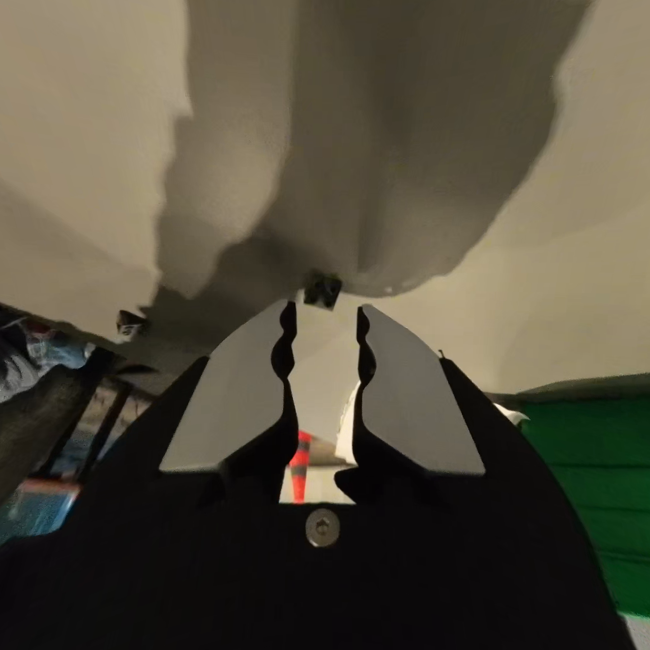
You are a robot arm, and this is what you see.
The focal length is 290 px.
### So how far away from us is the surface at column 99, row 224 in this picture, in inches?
5.2

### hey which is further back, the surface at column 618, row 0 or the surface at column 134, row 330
surface at column 134, row 330

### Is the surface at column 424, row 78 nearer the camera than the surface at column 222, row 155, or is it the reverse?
surface at column 424, row 78

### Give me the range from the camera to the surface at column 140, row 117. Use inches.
3.7

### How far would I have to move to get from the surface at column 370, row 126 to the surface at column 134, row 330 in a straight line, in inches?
7.5

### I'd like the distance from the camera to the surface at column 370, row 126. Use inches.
3.5

